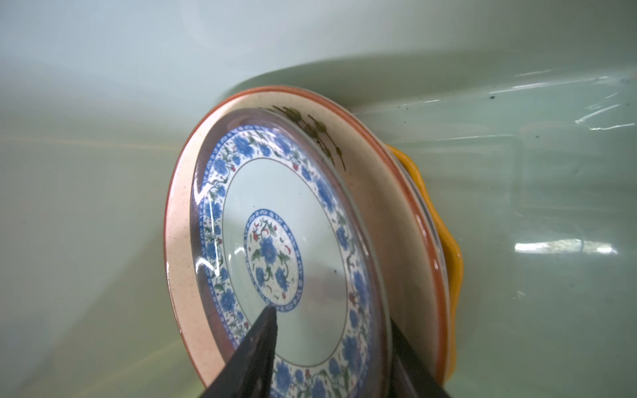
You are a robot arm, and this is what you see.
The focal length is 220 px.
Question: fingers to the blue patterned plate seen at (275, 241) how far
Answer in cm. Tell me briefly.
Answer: roughly 4.6 cm

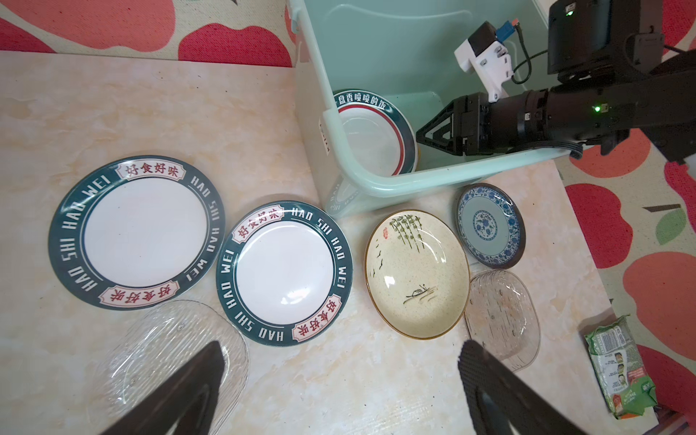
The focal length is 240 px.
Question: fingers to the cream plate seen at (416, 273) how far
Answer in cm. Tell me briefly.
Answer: roughly 32.2 cm

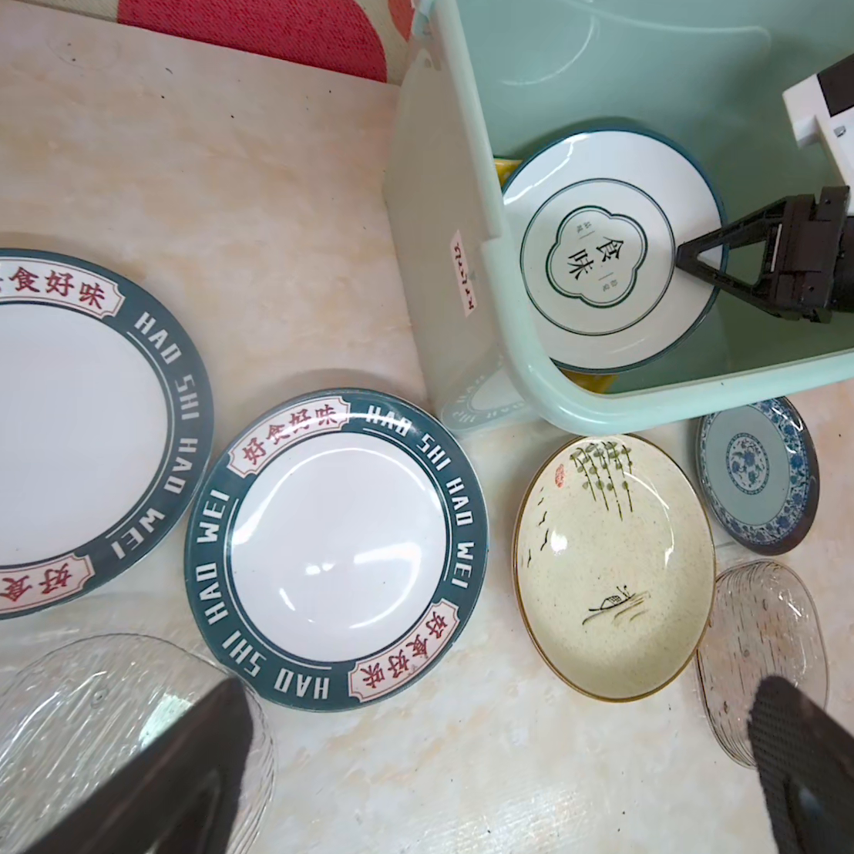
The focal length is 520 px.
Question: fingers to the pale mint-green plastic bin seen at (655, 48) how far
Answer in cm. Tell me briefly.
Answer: roughly 39.3 cm

